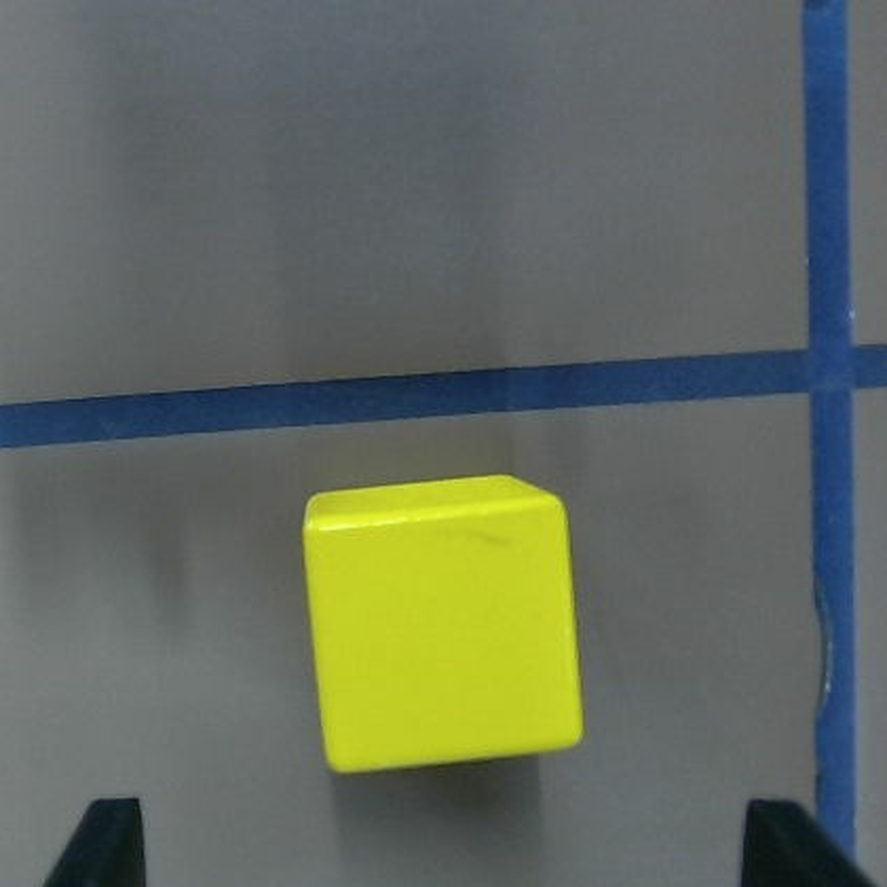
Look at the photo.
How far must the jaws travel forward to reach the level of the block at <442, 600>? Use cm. Approximately 3.1 cm.
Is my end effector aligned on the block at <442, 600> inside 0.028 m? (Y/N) Y.
